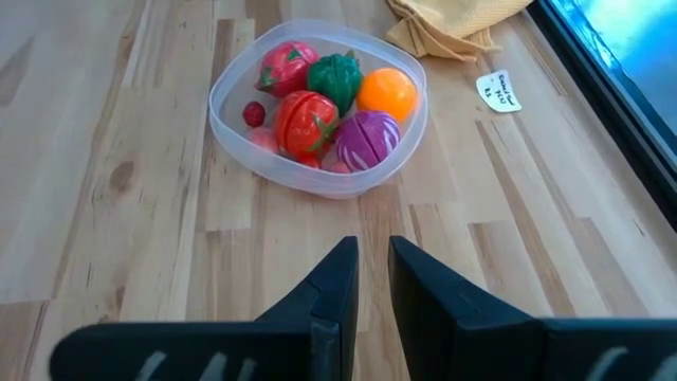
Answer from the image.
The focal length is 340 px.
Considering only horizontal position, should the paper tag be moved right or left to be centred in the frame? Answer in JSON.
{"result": "left"}
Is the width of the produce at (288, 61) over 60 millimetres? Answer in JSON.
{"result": false}
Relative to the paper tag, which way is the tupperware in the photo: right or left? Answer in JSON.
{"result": "left"}
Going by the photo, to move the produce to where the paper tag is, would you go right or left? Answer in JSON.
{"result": "right"}
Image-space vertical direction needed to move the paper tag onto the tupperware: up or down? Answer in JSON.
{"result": "down"}
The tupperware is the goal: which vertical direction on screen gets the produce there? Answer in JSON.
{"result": "down"}
